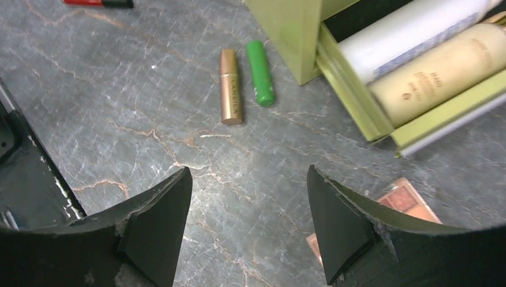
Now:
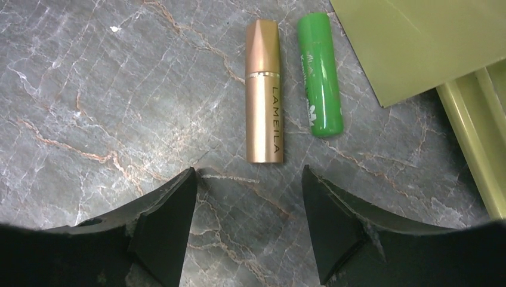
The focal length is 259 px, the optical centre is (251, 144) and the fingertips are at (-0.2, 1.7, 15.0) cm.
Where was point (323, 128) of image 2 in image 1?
[262, 99]
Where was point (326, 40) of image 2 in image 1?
[261, 53]
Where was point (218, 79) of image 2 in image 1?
[207, 84]
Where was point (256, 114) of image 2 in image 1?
[224, 95]
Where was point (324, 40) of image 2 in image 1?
[260, 53]
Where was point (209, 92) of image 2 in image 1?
[203, 92]
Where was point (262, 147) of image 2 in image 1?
[227, 111]
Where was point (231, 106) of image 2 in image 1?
[214, 96]
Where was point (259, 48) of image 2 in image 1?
[224, 62]
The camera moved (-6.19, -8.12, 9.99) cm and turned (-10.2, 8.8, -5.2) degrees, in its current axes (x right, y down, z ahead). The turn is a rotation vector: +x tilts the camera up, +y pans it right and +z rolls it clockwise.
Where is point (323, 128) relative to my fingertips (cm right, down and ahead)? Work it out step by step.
Match in image 1: (262, 99)
Lens distortion: small
Without the rotation = (262, 99) rotated by (10.2, -8.8, 5.2) degrees = (228, 49)
Parallax in x = 228 - 323 = -95 px
Pixels from centre = 228 - 251 = -23 px
Depth = (focal length * move right - pixels from centre * move ahead) / parallax = (259 * (-6.19) - (-23) * 9.99) / (-95) = (-1603.21 - (-229.77)) / (-95) = -1373.44 / (-95) = 14.5 cm
Right of the camera = (x - centre x) * depth / focal length = (323 - 251) * 14.5 / 259 = 4.0 cm
Down from the camera = (y - centre y) * depth / focal length = (128 - 144) * 14.5 / 259 = -0.9 cm
Offset = (right, down, depth) - fingertips = (4.0, -0.9, 14.5) - (-0.2, 1.7, 15.0) = (4.2, -2.6, -0.5) cm
Is that point where the fingertips would close? no
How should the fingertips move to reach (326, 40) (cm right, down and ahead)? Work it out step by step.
Match in image 1: (261, 53)
Lens distortion: small
Without the rotation = (261, 53) rotated by (10.2, -8.8, 5.2) degrees = (231, -4)
Parallax in x = 231 - 326 = -95 px
Pixels from centre = 231 - 251 = -20 px
Depth = (focal length * move right - pixels from centre * move ahead) / parallax = (259 * (-6.19) - (-20) * 9.99) / (-95) = (-1603.21 - (-199.8)) / (-95) = -1403.41 / (-95) = 14.8 cm
Right of the camera = (x - centre x) * depth / focal length = (326 - 251) * 14.8 / 259 = 4.3 cm
Down from the camera = (y - centre y) * depth / focal length = (40 - 144) * 14.8 / 259 = -5.9 cm
Offset = (right, down, depth) - fingertips = (4.3, -5.9, 14.8) - (-0.2, 1.7, 15.0) = (4.5, -7.6, -0.2) cm
Is that point where the fingertips would close? no
